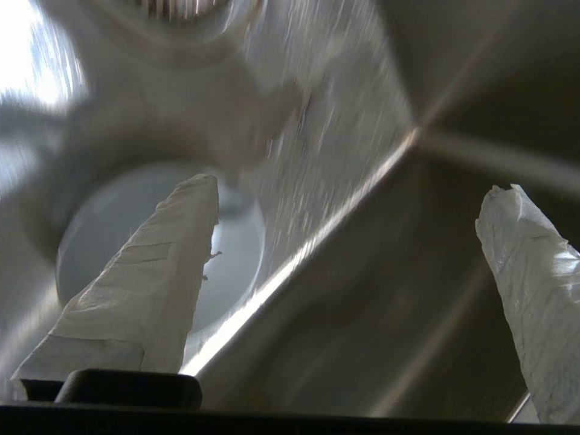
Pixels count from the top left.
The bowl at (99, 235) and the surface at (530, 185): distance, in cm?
It's about 32.4 cm.

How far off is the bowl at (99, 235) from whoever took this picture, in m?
Depth: 0.258 m.

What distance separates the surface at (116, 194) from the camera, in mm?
Depth: 256 mm.

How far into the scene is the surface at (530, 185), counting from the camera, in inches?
It's roughly 12.0 in from the lens.

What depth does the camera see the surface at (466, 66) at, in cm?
The surface at (466, 66) sits about 33.3 cm away.

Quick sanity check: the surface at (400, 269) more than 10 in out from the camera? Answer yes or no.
Yes

